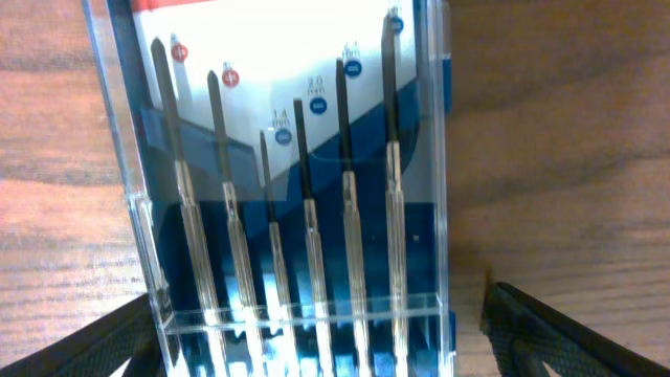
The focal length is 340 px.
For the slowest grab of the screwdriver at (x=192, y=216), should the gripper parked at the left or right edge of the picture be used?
right
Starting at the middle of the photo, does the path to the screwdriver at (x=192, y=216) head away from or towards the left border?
towards
